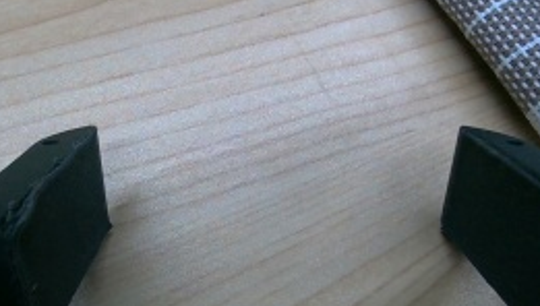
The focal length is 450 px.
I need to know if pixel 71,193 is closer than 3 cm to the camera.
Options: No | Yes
No
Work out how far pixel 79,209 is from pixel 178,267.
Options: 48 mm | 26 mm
26 mm
